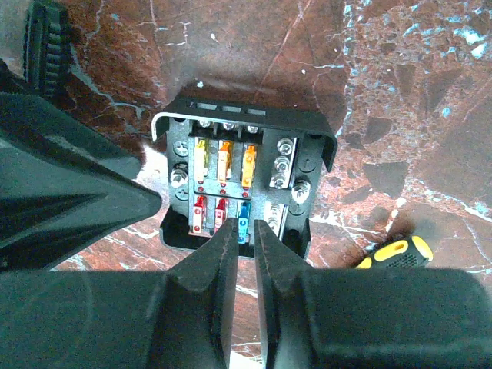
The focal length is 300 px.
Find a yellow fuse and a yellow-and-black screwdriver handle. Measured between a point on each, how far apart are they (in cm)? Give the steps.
Yellow fuse: pixel (250, 155), depth ≈ 14.9 cm
Yellow-and-black screwdriver handle: pixel (409, 253), depth ≈ 18.4 cm
Difference across the image ≈ 11.3 cm
Depth difference = 18.4 − 14.9 = 3.5 cm
Distance = √(difference across the image² + depth difference²) = √(11.3² + 3.5²) = 11.8 cm
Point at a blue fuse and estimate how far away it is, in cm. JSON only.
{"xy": [247, 205], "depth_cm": 16.8}
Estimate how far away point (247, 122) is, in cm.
13.6
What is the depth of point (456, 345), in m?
0.029
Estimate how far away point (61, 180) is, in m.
0.121
